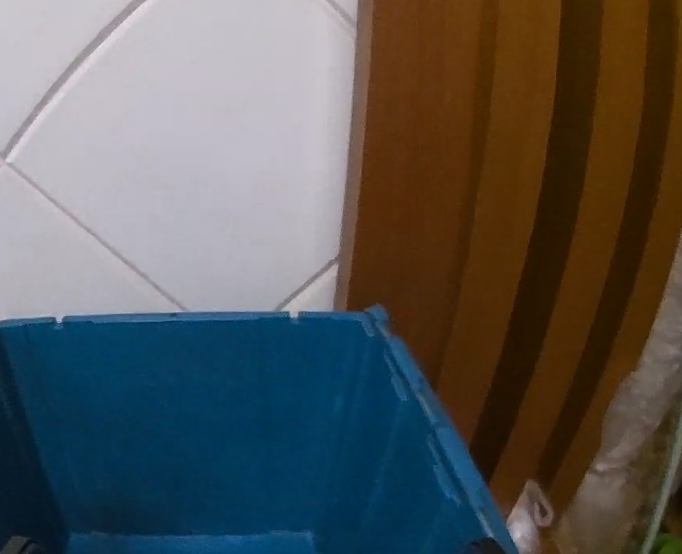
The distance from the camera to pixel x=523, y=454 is 0.678 meters.
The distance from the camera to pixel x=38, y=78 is 0.480 meters.
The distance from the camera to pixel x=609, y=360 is 0.640 meters.
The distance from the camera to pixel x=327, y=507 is 0.503 meters.
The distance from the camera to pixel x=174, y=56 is 0.517 meters.
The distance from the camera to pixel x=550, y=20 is 0.444 meters.
